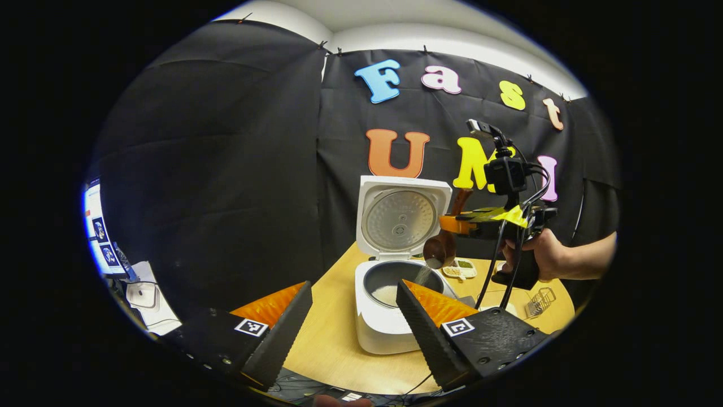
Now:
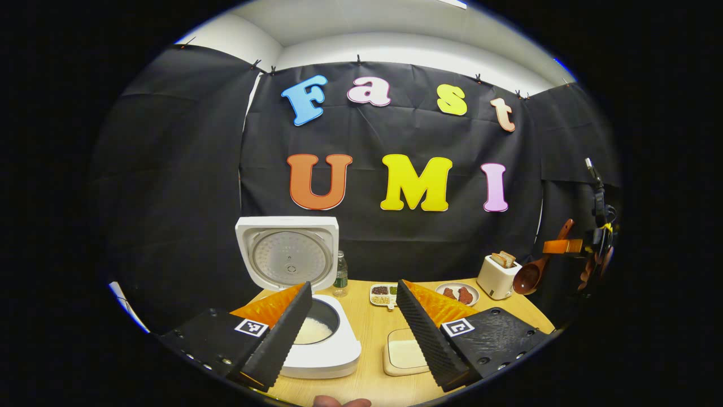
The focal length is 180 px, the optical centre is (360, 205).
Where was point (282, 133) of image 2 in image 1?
[359, 109]
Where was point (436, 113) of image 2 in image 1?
[501, 105]
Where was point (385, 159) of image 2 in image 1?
[459, 141]
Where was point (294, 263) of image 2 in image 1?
[404, 224]
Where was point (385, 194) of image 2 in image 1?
[458, 173]
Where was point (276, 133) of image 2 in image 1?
[352, 108]
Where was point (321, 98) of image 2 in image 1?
[396, 80]
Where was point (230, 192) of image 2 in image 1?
[307, 161]
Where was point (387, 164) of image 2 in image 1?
[461, 146]
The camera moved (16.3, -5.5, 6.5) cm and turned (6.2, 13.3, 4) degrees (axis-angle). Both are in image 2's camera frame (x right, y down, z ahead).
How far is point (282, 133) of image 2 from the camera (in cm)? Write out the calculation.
Same point in image 1: (359, 109)
Lens distortion: too large to triangulate
Depth by eye: about 77.0 cm
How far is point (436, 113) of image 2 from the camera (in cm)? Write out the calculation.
Same point in image 1: (501, 105)
Lens distortion: too large to triangulate
Depth by eye: about 72.9 cm
